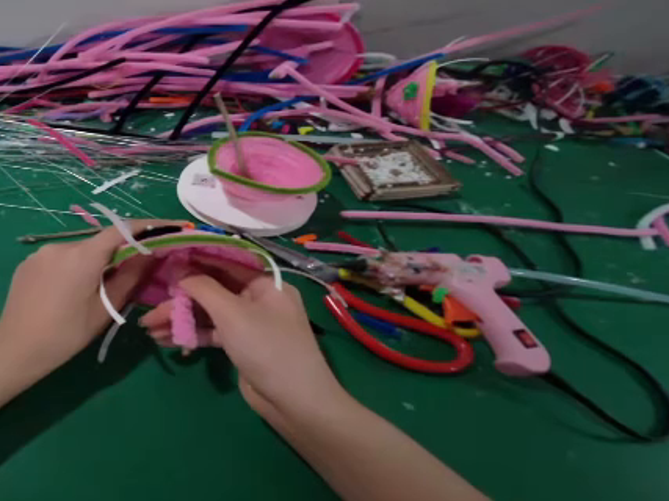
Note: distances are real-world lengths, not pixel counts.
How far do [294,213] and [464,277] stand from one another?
0.438 feet

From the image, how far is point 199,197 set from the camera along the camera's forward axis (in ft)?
1.300

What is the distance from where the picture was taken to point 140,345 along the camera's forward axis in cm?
29.4

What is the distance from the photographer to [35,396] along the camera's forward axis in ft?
0.807

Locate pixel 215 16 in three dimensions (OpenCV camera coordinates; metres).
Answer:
(-0.113, -0.317, 0.471)

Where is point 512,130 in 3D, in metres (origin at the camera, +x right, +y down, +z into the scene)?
(0.197, -0.192, 0.685)

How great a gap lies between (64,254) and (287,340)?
0.132 meters

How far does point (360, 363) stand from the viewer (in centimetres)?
35.6

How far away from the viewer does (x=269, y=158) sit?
0.435 meters

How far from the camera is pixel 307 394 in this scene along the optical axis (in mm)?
245

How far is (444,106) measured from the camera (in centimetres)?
66.2

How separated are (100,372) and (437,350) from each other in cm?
22.4

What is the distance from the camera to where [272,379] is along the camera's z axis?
24.6 cm

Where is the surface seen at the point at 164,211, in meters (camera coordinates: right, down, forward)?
(-0.136, -0.042, 0.385)

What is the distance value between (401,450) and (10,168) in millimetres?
378

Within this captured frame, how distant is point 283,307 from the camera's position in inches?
10.57
